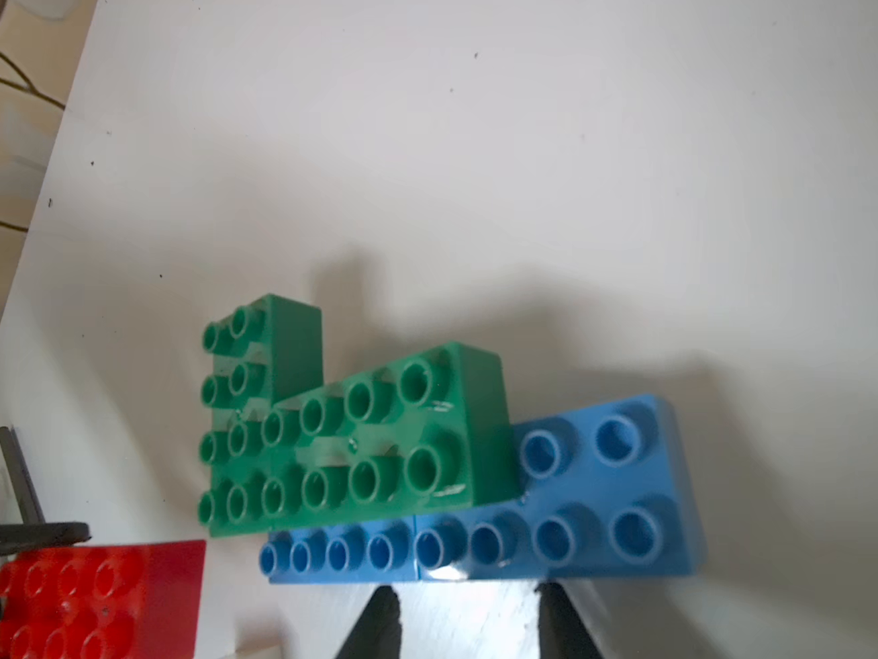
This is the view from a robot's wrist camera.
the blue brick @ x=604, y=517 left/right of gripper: Right.
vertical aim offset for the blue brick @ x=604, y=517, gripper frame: 1 inch up.
